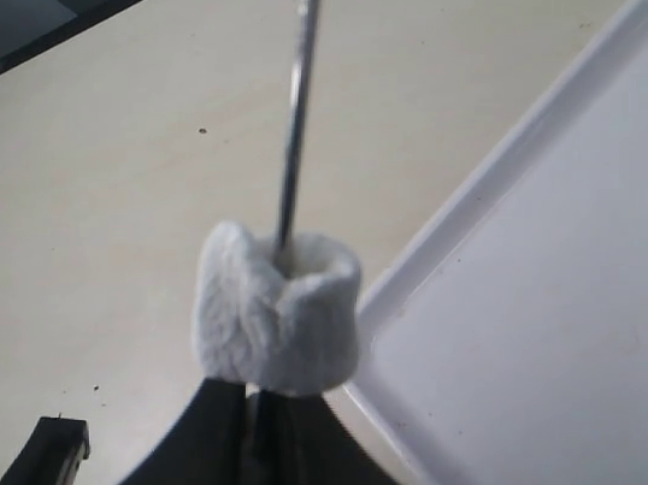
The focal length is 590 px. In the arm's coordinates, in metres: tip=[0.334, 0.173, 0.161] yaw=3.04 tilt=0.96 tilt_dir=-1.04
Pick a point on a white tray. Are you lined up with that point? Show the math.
White tray: at (501, 377)
Where the gripper would land if lowered vertically: (523, 438)
Error right in the picture ≈ -0.006 m
Error up in the picture ≈ 0.027 m
Picture right, in the arm's axes = (cos(yaw), sin(yaw)) = (cos(3.04), sin(3.04)) = (-0.995, 0.101)
Picture up, in the arm's axes = (-sin(yaw), cos(yaw)) = (-0.101, -0.995)
Move = error right · picture right + error up · picture up = -0.006 · (-0.995, 0.101) + 0.027 · (-0.101, -0.995) = (0.003, -0.027) m
New position = tip + move = (0.334, 0.173) + (0.003, -0.027) = (0.337, 0.146) m
Distance to move = √(0.003² + (-0.027)²) = 0.027 m
Lined up (within 0.02 m)? 0.027 ≥ 0.02, so no
